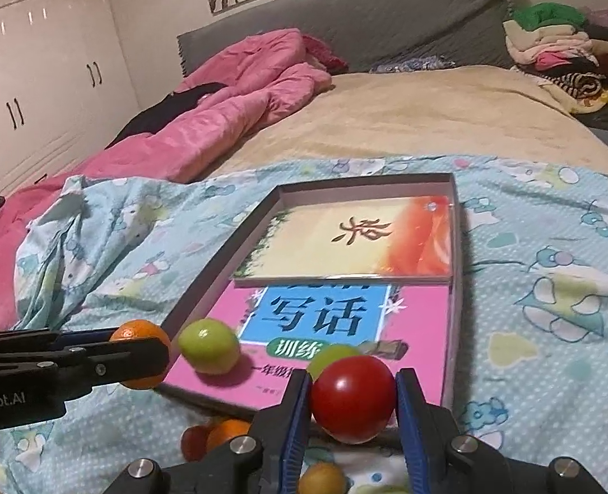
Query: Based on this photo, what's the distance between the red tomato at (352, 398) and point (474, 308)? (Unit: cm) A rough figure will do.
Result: 17 centimetres
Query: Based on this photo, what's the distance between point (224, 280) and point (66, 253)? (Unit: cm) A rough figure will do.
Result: 29 centimetres
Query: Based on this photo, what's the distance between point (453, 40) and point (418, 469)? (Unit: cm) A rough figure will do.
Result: 202 centimetres
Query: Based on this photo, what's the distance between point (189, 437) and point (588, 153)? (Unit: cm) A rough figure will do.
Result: 67 centimetres
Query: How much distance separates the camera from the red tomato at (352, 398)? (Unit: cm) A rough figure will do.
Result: 10 centimetres
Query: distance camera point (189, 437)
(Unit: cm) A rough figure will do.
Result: 19 centimetres
